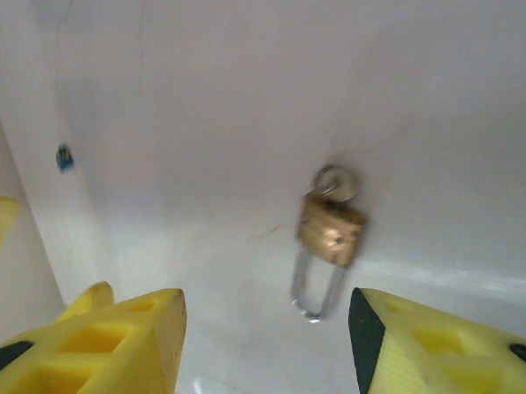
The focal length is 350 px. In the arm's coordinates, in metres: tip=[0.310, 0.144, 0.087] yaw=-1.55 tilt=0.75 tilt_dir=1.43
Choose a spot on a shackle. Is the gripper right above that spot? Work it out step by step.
Shackle: at (312, 289)
Going straight down, the gripper lands at: (391, 215)
Offset right in the picture ≈ -0.038 m
Offset up in the picture ≈ -0.058 m
Picture right, in the arm's axes = (cos(yaw), sin(yaw)) = (cos(-1.55), sin(-1.55)) = (0.021, -1.000)
Picture up, in the arm's axes = (-sin(yaw), cos(yaw)) = (1.000, 0.021)
Move = offset right × picture right + offset up × picture up = -0.038 × (0.021, -1.000) + (-0.058) × (1.000, 0.021) = (-0.059, 0.037) m
New position = tip + move = (0.310, 0.144) + (-0.059, 0.037) = (0.251, 0.181) m
Distance to move = √((-0.059)² + 0.037²) = 0.070 m
Lined up (within 0.02 m)? 0.070 ≥ 0.02, so no
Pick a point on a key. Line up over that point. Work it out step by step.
Key: at (335, 182)
Going straight down, the gripper lands at: (391, 215)
Offset right in the picture ≈ -0.027 m
Offset up in the picture ≈ 0.009 m
Picture right, in the arm's axes = (cos(yaw), sin(yaw)) = (cos(-1.55), sin(-1.55)) = (0.021, -1.000)
Picture up, in the arm's axes = (-sin(yaw), cos(yaw)) = (1.000, 0.021)
Move = offset right × picture right + offset up × picture up = -0.027 × (0.021, -1.000) + 0.009 × (1.000, 0.021) = (0.008, 0.027) m
New position = tip + move = (0.310, 0.144) + (0.008, 0.027) = (0.318, 0.171) m
Distance to move = √(0.008² + 0.027²) = 0.028 m
Lined up before the move (within 0.02 m)? 0.028 ≥ 0.02, so no
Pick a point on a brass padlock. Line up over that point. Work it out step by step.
Brass padlock: at (331, 226)
Going straight down, the gripper lands at: (391, 215)
Offset right in the picture ≈ -0.022 m
Offset up in the picture ≈ -0.010 m
Picture right, in the arm's axes = (cos(yaw), sin(yaw)) = (cos(-1.55), sin(-1.55)) = (0.021, -1.000)
Picture up, in the arm's axes = (-sin(yaw), cos(yaw)) = (1.000, 0.021)
Move = offset right × picture right + offset up × picture up = -0.022 × (0.021, -1.000) + (-0.010) × (1.000, 0.021) = (-0.010, 0.022) m
New position = tip + move = (0.310, 0.144) + (-0.010, 0.022) = (0.300, 0.166) m
Distance to move = √((-0.010)² + 0.022²) = 0.024 m
Lined up before the move (within 0.02 m)? 0.024 ≥ 0.02, so no
